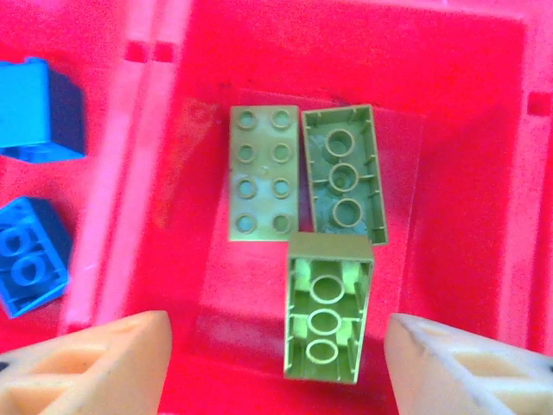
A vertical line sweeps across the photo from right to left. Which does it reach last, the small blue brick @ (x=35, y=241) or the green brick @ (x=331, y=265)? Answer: the small blue brick
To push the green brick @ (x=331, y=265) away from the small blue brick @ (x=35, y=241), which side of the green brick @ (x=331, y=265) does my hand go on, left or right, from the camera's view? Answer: left
